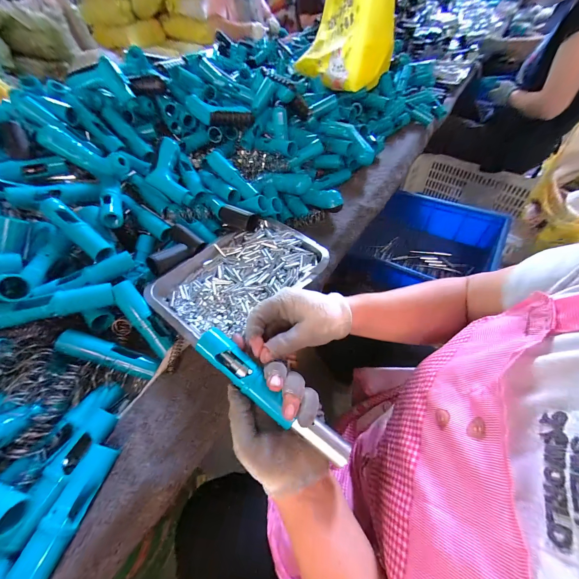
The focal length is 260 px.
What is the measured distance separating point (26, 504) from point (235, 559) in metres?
0.321

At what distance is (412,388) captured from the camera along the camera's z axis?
0.277 m

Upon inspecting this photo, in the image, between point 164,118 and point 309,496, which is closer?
point 309,496

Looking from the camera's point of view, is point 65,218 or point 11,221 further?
point 65,218

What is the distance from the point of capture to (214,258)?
44.2 centimetres

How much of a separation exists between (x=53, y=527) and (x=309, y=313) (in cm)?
30.1

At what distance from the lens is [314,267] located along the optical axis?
0.417 meters

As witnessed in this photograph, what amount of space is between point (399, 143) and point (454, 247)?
1.262 feet

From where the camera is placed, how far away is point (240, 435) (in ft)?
0.761

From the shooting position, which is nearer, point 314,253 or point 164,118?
point 314,253

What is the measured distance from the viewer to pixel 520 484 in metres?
0.162

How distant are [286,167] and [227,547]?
26.86 inches

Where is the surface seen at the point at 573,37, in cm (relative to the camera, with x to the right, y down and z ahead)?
(89.9, -79.6, 82.4)

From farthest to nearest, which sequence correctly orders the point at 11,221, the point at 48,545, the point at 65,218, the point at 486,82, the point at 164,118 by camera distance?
the point at 486,82 > the point at 164,118 > the point at 65,218 > the point at 11,221 > the point at 48,545

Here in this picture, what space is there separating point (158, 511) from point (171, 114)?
0.713 metres

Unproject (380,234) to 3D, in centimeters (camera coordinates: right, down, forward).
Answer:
(31.8, -19.3, 91.0)

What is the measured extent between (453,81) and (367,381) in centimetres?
126.1

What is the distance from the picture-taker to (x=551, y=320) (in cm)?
19.5

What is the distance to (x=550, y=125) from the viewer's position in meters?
1.032

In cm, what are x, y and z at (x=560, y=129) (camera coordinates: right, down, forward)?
(110.1, -64.8, 105.7)

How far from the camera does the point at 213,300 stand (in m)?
0.393

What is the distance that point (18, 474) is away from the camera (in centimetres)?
25.2

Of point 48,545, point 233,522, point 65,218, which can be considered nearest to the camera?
point 48,545
